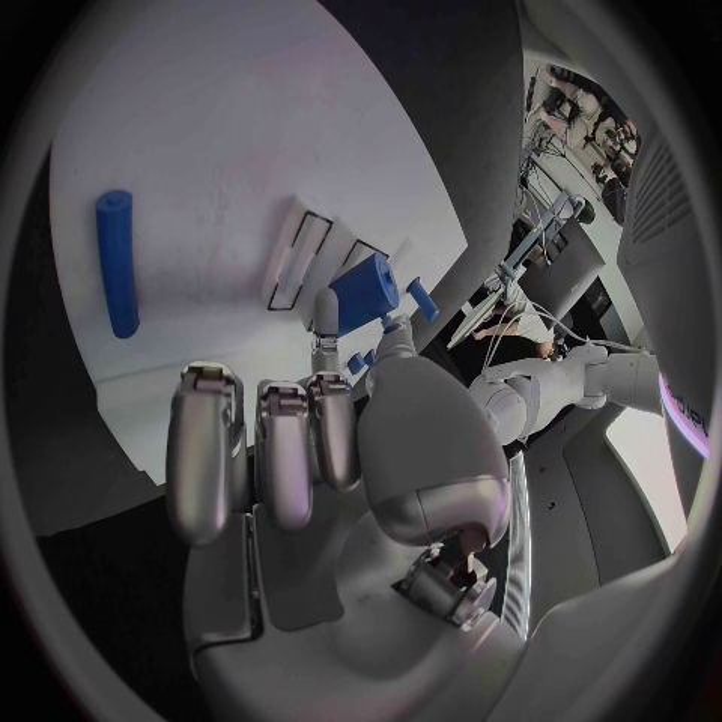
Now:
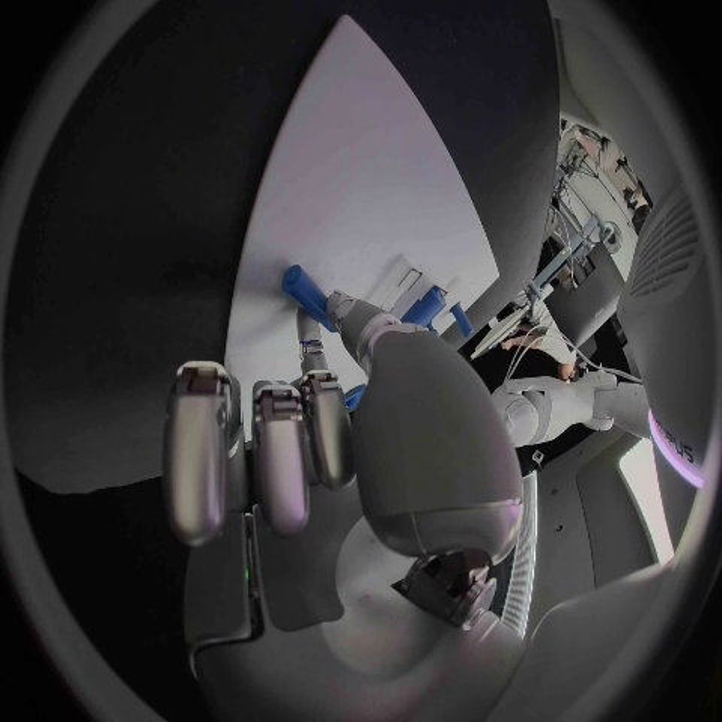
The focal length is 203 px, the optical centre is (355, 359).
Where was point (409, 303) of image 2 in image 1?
[328, 275]
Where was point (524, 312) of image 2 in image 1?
[498, 295]
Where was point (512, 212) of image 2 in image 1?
[474, 153]
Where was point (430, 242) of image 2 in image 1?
[346, 178]
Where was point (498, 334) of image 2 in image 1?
[473, 321]
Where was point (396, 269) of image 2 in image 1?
[291, 223]
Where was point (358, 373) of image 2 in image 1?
hidden
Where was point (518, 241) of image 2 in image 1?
[486, 200]
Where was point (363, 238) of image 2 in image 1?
[209, 176]
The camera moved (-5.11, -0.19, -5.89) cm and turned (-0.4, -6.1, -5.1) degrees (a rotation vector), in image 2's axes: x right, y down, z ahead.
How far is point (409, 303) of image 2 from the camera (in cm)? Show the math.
Same point in image 1: (328, 275)
Lens distortion: too large to triangulate
Estimated depth ≈ 18.3 cm
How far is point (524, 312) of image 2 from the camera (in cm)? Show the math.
Same point in image 1: (498, 295)
Lens distortion: too large to triangulate
Estimated depth ≈ 125.3 cm
